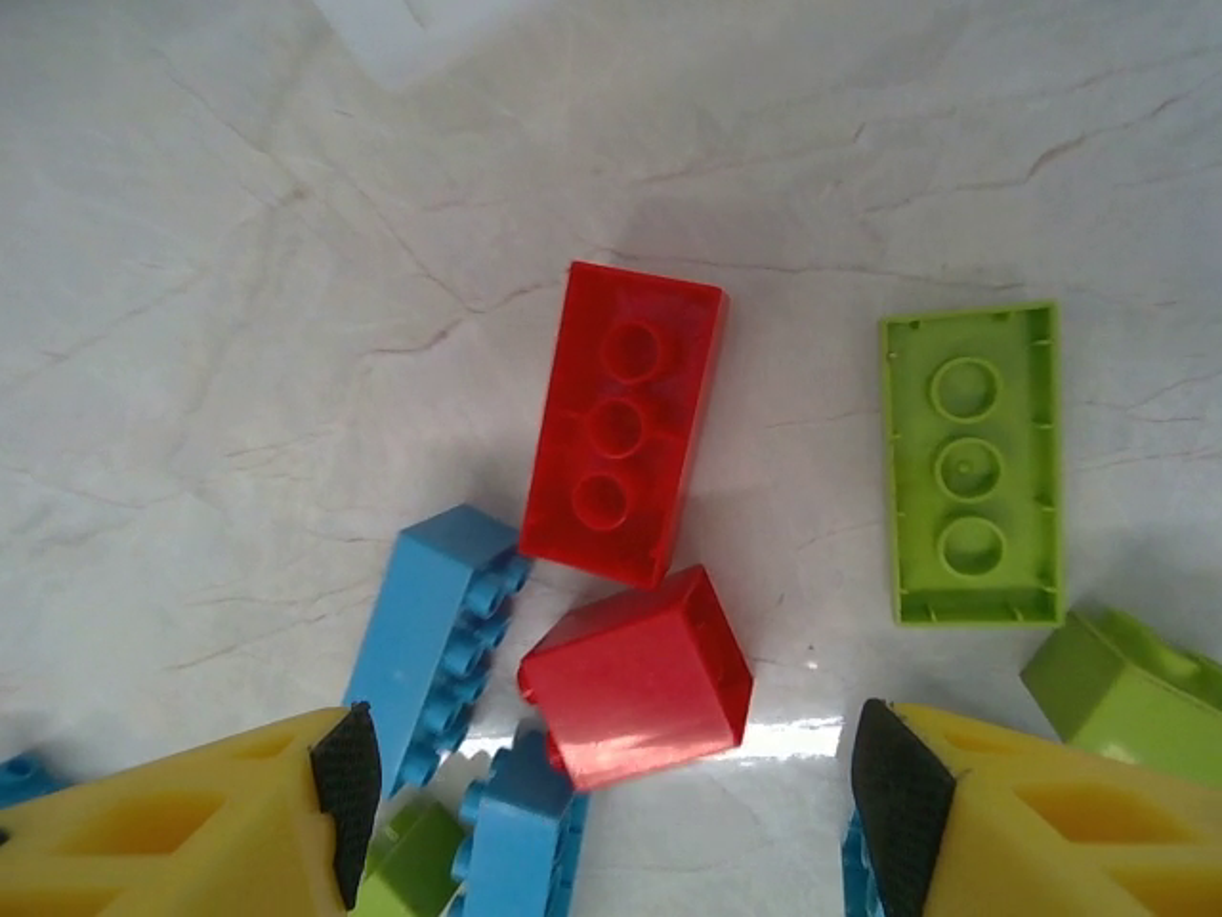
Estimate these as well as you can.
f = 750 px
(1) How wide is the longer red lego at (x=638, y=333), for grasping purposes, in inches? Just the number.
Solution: 1.3
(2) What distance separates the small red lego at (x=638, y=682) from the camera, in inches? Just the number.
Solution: 6.0
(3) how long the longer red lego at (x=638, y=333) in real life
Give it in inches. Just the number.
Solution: 2.5
